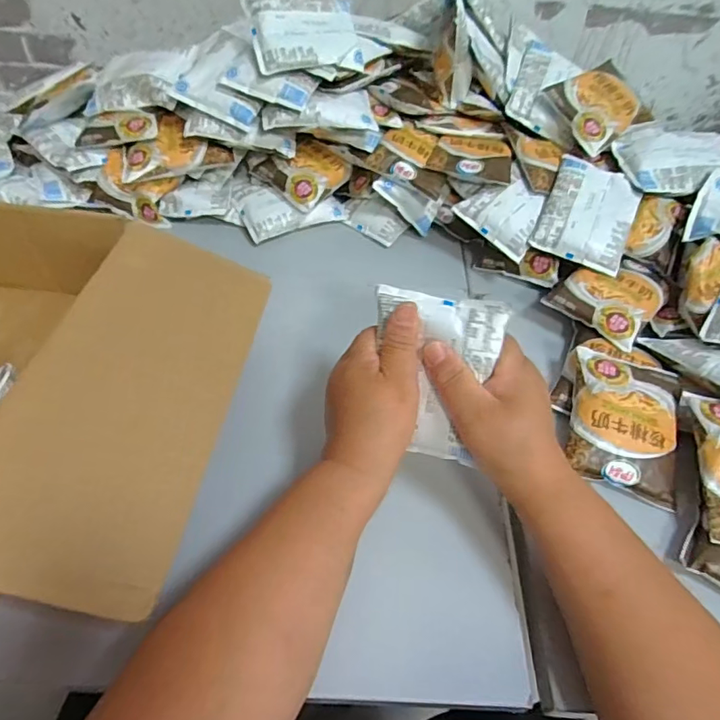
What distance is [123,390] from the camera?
0.35m

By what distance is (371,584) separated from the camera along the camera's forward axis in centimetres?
38.2

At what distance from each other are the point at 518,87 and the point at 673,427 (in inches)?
16.66

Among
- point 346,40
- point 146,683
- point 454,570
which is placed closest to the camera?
point 146,683

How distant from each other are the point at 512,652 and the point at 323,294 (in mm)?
379

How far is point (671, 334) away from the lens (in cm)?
52.9

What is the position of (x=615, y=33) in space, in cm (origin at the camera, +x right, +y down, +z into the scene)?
(36.6, -46.8, 72.9)

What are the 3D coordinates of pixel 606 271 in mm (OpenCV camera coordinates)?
(263, -95, 544)

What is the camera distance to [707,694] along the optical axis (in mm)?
272

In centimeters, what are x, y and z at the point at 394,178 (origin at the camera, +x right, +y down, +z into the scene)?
(3.9, -21.0, 58.9)

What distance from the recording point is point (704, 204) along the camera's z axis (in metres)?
0.54

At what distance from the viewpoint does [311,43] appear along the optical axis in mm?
548

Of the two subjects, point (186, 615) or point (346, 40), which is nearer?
point (186, 615)

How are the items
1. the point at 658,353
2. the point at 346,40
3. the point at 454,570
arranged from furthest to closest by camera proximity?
the point at 346,40 > the point at 658,353 > the point at 454,570

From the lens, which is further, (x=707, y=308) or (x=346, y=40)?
(x=346, y=40)

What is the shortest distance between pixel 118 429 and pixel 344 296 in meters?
0.29

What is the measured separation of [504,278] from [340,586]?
415 millimetres

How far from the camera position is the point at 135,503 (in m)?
0.32

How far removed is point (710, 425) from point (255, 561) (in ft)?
1.25

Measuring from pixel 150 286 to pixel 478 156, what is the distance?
405 mm

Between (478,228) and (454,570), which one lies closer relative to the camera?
(454,570)

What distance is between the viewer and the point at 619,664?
293 mm

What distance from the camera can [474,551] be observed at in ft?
1.27
